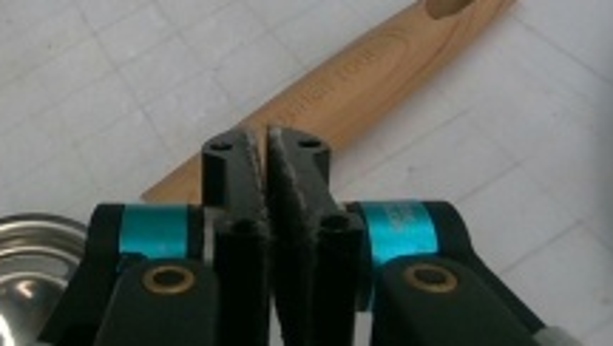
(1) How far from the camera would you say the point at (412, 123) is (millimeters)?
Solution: 172 millimeters
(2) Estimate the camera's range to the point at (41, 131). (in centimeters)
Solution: 18.3 centimeters
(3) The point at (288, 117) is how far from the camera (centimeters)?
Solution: 15.4 centimeters
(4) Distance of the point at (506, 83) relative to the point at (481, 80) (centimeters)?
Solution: 0.6 centimeters
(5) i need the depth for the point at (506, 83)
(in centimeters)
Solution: 17.6 centimeters
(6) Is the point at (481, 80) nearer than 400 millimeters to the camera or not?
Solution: Yes
